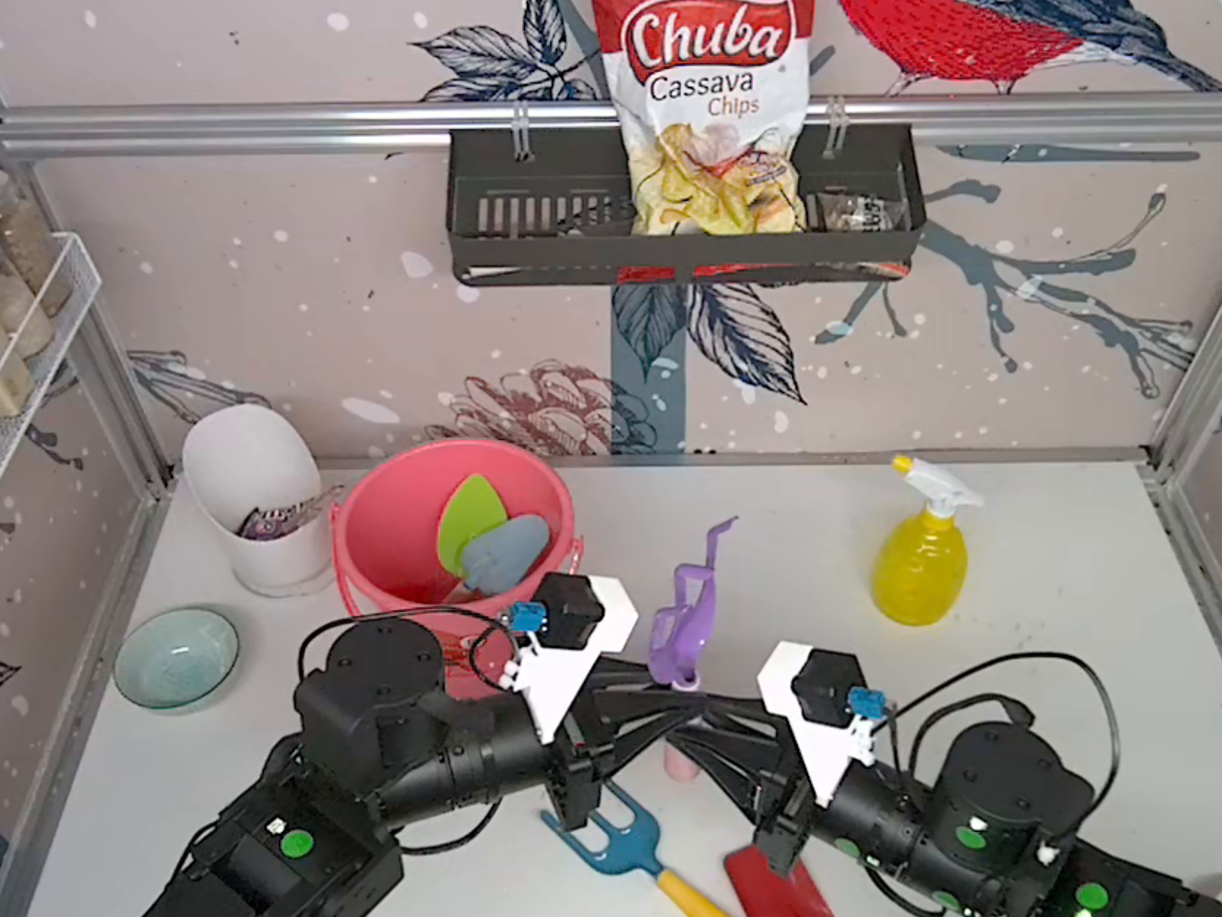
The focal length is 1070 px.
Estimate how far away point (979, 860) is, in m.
0.540
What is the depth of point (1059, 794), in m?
0.521
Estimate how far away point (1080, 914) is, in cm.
55.4
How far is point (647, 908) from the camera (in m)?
0.901
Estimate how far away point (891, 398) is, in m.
1.236
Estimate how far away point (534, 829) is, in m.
0.940
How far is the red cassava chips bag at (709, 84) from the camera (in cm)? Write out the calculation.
True span ≈ 15.8 cm
Endpoints: (609, 84), (809, 84)
Span in pixels = 809 - 609 = 200 px
Distance = focal length * true span / span in pixels = 1070 * 15.8 / 200 = 84.5 cm
